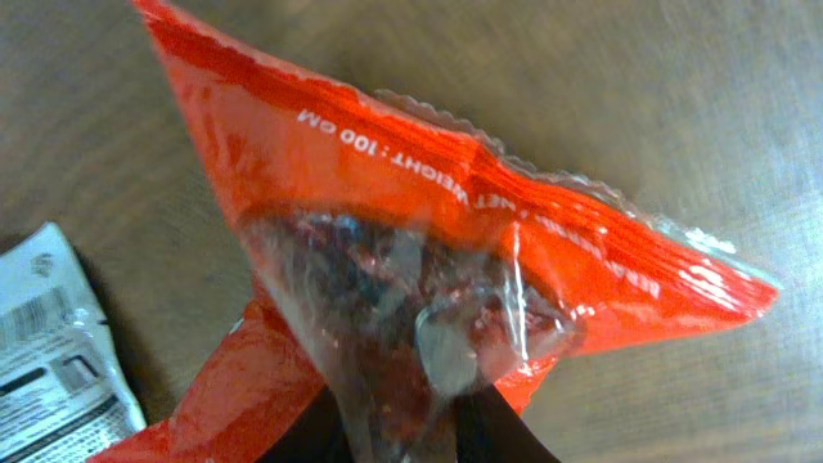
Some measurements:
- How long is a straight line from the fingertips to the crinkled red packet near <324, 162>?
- The gap between the jaw tips and the crinkled red packet near <324, 162> is about 0.055 m.
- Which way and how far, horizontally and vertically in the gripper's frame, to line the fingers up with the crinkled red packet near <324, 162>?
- The in-plane displacement from the gripper axis to the crinkled red packet near <324, 162> amounts to 0.020 m to the left and 0.044 m up.
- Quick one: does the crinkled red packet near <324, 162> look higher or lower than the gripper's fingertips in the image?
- In the image, the crinkled red packet near <324, 162> appears higher than the gripper's fingertips.
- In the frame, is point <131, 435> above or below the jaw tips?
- In the frame, point <131, 435> is below the jaw tips.
